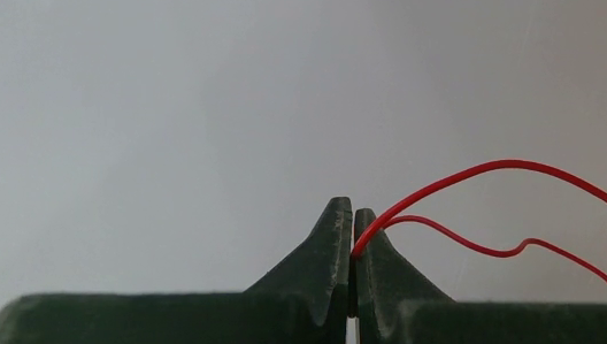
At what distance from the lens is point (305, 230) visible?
0.504 m

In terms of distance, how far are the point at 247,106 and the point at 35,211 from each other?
0.219 metres

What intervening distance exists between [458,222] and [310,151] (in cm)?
17.1

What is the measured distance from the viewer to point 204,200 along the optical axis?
495 mm

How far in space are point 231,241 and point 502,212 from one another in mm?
281

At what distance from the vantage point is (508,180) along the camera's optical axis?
0.502 m

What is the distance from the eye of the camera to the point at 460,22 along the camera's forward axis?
1.558 ft

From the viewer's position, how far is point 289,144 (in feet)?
1.606

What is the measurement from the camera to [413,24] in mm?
474

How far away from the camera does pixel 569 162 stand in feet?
1.643

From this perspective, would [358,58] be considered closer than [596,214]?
Yes

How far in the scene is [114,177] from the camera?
487 millimetres

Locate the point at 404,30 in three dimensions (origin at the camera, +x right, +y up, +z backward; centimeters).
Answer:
(9.9, 13.9, -47.5)

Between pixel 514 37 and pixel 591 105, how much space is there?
11.3 centimetres

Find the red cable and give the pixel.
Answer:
(505, 166)

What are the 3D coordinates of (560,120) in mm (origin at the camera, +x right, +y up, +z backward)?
(270, 54, -493)
